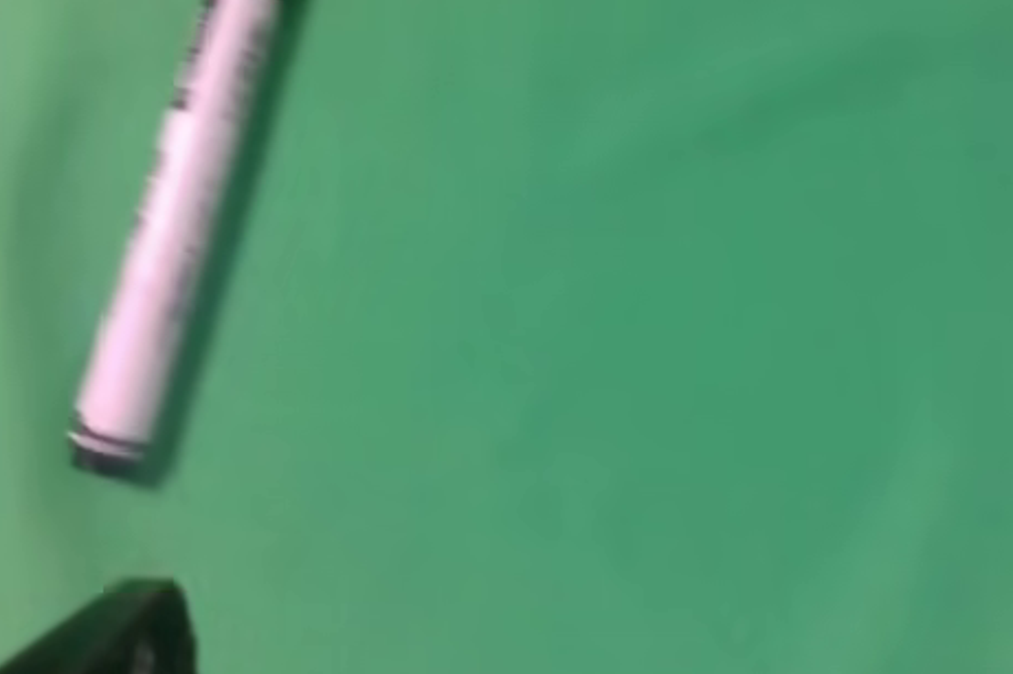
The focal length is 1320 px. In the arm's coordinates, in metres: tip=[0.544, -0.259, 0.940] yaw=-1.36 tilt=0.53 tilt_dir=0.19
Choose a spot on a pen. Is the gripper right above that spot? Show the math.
Pen: at (187, 167)
Going straight down, the gripper lands at: (670, 532)
Error right in the picture ≈ -0.107 m
Error up in the picture ≈ 0.082 m
Picture right, in the arm's axes = (cos(yaw), sin(yaw)) = (cos(-1.36), sin(-1.36)) = (0.209, -0.978)
Picture up, in the arm's axes = (-sin(yaw), cos(yaw)) = (0.978, 0.209)
Move = error right · picture right + error up · picture up = -0.107 · (0.209, -0.978) + 0.082 · (0.978, 0.209) = (0.058, 0.122) m
Target = tip + move = (0.544, -0.259) + (0.058, 0.122) = (0.602, -0.137) m
Distance to move = √(0.058² + 0.122²) = 0.135 m
Lined up (within 0.02 m)? 0.135 ≥ 0.02, so no
